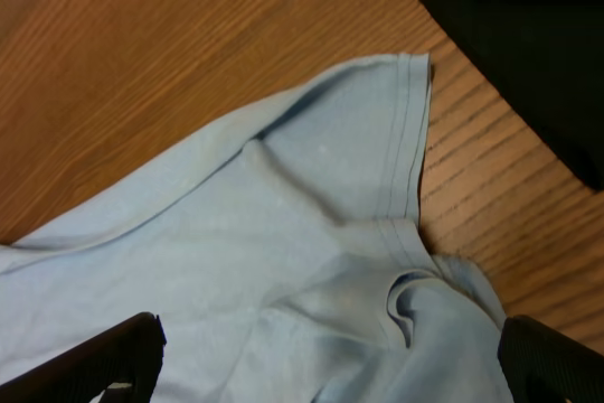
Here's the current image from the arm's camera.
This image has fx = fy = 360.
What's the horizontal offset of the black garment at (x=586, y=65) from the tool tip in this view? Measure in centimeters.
11.5 centimeters right.
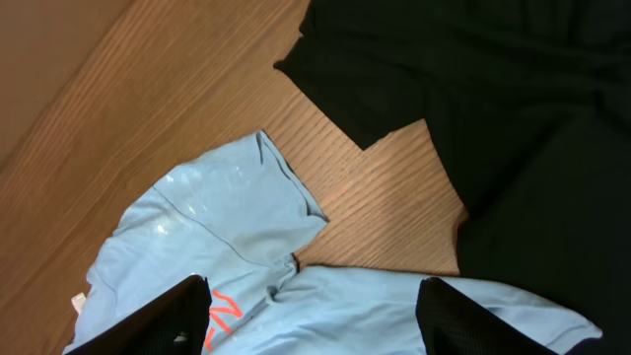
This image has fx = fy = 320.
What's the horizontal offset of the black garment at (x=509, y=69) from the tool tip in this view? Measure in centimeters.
19.9 centimeters right.
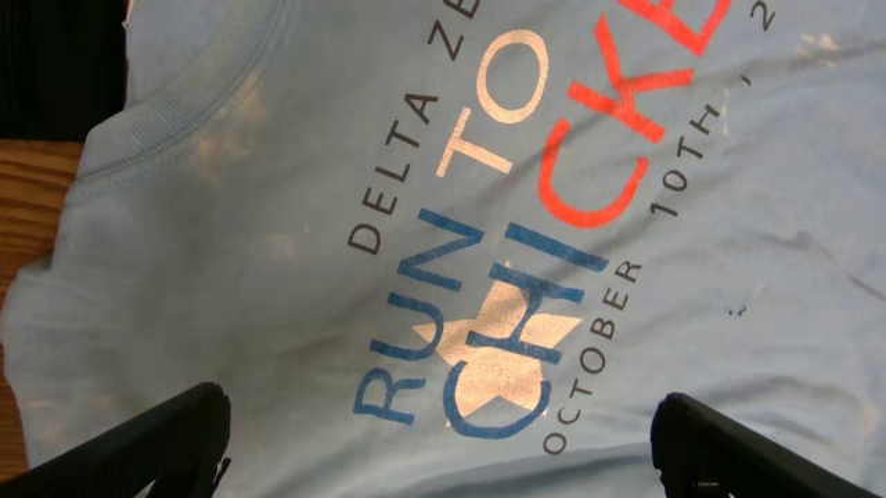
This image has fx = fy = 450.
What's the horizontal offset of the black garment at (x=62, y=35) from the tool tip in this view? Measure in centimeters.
12.9 centimeters left.
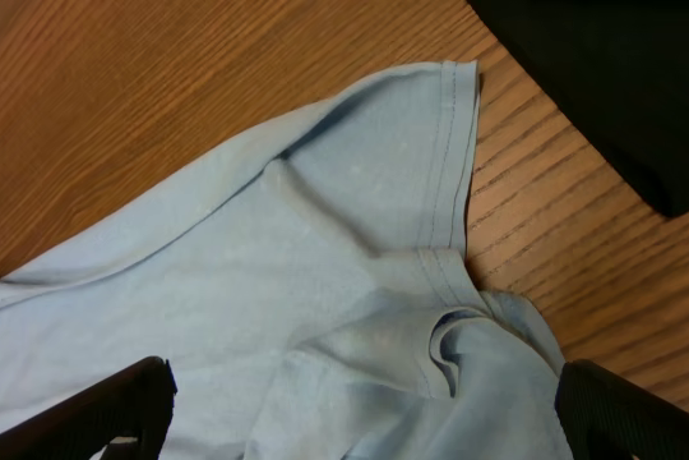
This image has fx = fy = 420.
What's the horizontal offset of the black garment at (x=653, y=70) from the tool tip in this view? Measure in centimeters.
11.4 centimeters right.
